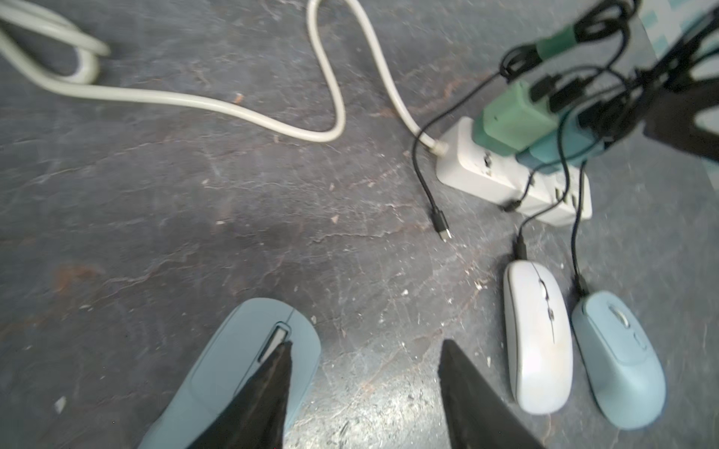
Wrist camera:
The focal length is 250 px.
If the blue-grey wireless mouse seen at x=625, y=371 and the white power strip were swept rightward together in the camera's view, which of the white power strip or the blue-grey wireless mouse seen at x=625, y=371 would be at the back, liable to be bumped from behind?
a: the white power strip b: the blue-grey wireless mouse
a

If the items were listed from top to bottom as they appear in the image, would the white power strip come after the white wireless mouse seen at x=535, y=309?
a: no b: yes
a

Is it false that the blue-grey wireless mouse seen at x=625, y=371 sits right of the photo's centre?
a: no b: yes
a

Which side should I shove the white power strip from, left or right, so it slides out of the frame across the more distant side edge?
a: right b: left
a

